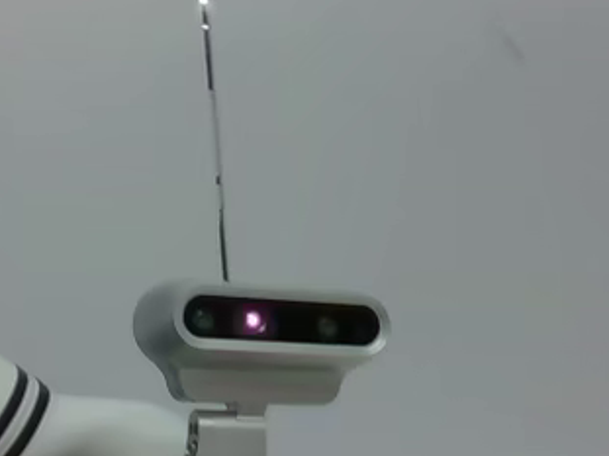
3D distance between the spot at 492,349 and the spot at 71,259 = 330 mm
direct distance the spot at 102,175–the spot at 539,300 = 350 mm
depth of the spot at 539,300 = 928 mm
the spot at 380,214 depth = 901 mm
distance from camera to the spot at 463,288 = 916 mm
